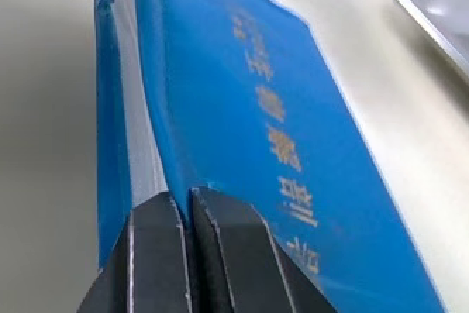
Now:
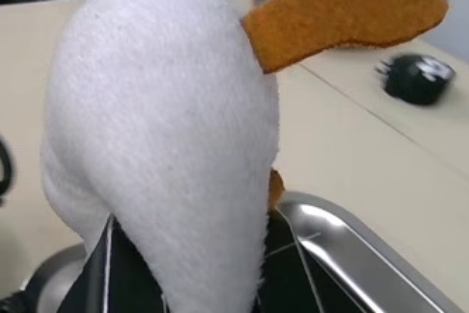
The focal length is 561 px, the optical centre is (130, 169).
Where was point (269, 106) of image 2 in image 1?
moved
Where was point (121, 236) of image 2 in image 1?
on the gripper
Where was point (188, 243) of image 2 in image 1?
moved
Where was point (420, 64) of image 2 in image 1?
out of view
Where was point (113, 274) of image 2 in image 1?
on the gripper
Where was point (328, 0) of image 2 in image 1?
moved
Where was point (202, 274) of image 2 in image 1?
moved
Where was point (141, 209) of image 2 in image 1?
moved
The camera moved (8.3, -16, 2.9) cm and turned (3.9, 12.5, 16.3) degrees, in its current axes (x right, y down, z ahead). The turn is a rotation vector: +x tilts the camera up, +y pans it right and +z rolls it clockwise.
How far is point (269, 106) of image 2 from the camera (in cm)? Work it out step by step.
Match in image 1: it moved, so can't triangulate
Depth by eye ~ 7.6 cm
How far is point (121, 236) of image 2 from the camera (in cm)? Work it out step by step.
Match in image 1: it moves with the camera, so can't triangulate
Depth by eye ~ 7.2 cm
